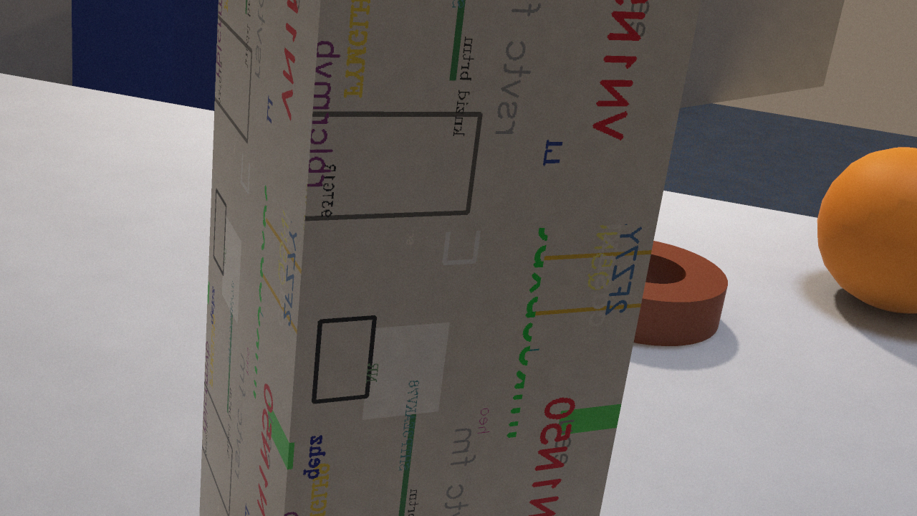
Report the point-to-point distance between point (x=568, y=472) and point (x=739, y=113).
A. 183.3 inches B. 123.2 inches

A

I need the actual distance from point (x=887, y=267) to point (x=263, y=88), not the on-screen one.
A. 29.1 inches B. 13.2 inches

B

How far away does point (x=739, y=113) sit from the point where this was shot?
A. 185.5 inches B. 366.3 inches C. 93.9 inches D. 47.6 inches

A

